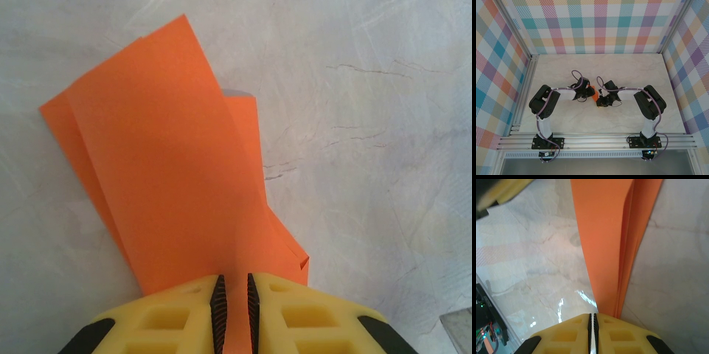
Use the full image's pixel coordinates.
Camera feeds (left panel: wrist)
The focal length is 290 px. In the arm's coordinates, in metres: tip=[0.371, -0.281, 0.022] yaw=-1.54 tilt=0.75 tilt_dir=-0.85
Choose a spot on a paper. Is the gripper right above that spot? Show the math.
Paper: at (177, 184)
Where the gripper would land: (232, 287)
Gap right in the picture ≈ -0.020 m
Gap up in the picture ≈ 0.033 m
Picture right, in the arm's axes = (cos(yaw), sin(yaw)) = (cos(-1.54), sin(-1.54)) = (0.031, -1.000)
Picture up, in the arm's axes = (-sin(yaw), cos(yaw)) = (1.000, 0.031)
Move = gap right × picture right + gap up × picture up = -0.020 × (0.031, -1.000) + 0.033 × (1.000, 0.031) = (0.032, 0.021) m
Goal = tip + move = (0.371, -0.281) + (0.032, 0.021) = (0.403, -0.260) m
Length of the move = √(0.032² + 0.021²) = 0.038 m
Lined up (within 0.02 m)? 0.038 ≥ 0.02, so no
